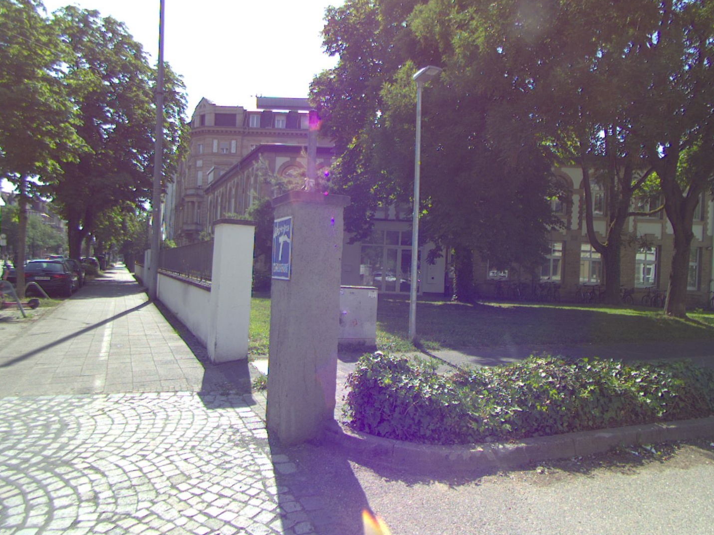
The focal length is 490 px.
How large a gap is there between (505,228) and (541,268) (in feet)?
60.0

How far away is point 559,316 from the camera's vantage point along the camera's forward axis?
1364 cm

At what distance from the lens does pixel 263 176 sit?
2231cm

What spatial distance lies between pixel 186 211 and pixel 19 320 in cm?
4768

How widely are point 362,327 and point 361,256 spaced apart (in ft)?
64.2

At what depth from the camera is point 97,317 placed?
1126 centimetres

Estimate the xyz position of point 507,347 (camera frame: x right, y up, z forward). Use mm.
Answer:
(2642, -1352, 8744)

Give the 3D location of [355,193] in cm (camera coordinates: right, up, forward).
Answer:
(-7, 291, 2019)

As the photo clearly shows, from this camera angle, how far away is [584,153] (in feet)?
26.1

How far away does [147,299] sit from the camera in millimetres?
16363

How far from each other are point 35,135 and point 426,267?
1776cm

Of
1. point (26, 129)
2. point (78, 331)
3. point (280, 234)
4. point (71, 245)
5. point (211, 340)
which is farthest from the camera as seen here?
point (71, 245)

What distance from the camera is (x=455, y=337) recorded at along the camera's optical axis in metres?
9.16

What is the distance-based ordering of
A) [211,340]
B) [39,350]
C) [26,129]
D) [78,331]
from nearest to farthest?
[211,340], [39,350], [78,331], [26,129]

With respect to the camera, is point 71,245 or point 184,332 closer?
point 184,332

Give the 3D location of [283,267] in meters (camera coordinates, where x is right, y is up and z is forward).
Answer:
(-0.59, 0.00, 3.90)

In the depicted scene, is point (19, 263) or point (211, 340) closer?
point (211, 340)

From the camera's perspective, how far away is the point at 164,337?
8535mm

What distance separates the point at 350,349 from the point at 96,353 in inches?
150

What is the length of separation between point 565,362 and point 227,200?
33.0 meters

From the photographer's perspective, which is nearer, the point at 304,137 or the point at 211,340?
the point at 304,137

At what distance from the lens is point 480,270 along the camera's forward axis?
27.6m

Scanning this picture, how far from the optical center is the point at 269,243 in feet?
13.8
